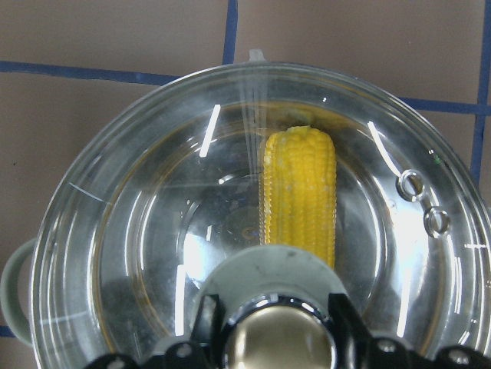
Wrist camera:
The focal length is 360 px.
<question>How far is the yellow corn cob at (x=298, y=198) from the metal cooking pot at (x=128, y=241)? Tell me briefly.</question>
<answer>It comes to 11.9 centimetres.</answer>
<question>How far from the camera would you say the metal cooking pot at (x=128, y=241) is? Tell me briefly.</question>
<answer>Depth: 24.4 centimetres.</answer>
